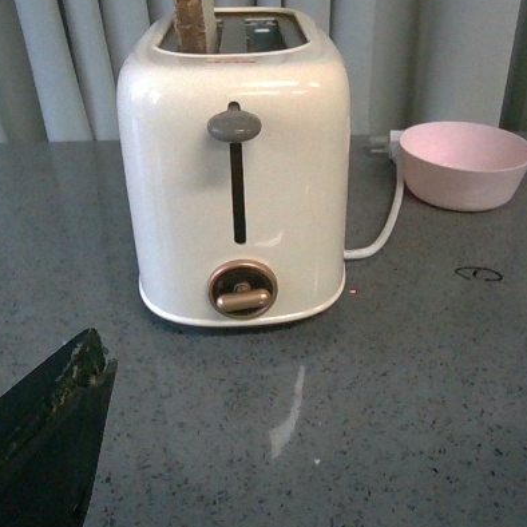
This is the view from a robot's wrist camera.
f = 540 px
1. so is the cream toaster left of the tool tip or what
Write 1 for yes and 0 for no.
1
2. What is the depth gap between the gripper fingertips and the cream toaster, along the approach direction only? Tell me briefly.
Estimated 14.0 cm.
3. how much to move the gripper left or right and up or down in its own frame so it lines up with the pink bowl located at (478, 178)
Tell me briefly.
Shift 16.1 cm right and 11.5 cm down.
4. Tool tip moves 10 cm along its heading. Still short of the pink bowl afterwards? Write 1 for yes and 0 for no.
1
